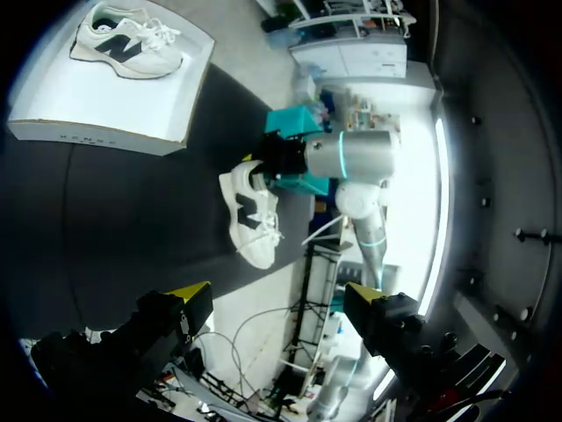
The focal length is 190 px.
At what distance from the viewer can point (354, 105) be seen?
2.658 metres

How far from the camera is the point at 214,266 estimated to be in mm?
513

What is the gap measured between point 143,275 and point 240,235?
263 mm

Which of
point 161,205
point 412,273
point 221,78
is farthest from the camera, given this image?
point 412,273

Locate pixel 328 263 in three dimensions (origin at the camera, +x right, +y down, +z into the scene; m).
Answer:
(0.914, 0.913, 3.372)

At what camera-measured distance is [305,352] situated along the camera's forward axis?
3.495m

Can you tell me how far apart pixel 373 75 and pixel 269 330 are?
4586 millimetres

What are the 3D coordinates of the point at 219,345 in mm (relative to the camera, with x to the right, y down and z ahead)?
(-650, 1384, 1551)

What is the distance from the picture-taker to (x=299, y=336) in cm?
359.2

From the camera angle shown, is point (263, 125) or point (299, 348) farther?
point (299, 348)

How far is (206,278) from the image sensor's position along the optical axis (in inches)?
19.19

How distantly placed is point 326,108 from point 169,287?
9.949ft

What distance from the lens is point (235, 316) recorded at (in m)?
1.769

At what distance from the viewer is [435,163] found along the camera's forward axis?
241.7 cm

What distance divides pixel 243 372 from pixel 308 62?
496.2cm

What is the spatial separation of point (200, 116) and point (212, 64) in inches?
7.22

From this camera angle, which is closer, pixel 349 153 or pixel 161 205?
pixel 349 153

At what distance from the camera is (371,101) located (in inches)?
114.43

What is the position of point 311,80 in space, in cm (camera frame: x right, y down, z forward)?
(50.1, -221.5, 243.6)

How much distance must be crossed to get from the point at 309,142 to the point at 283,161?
70 millimetres

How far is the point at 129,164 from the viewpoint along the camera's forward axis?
26.5 centimetres

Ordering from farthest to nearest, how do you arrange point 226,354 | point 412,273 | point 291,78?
point 412,273, point 291,78, point 226,354

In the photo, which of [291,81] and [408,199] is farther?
[408,199]
